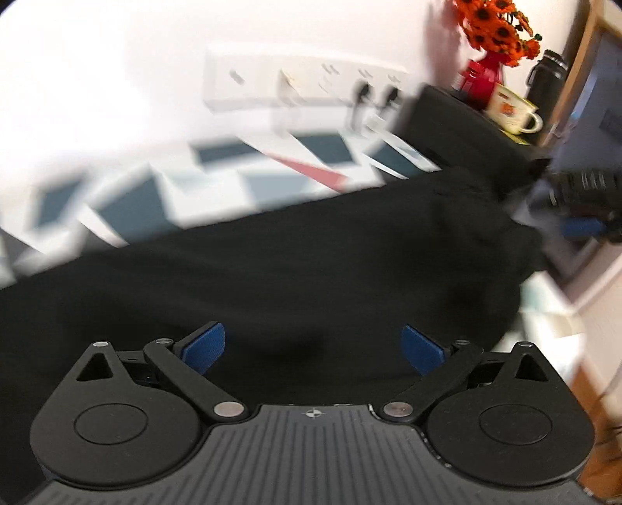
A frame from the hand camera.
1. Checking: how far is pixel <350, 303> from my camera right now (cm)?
28.9 cm.
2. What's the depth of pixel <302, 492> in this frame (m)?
0.037 m.
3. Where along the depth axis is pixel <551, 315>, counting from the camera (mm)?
377 mm.
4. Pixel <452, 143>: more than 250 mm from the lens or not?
Yep.
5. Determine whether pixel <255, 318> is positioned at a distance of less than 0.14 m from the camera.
Nope.
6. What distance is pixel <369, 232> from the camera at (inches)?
14.1 in.
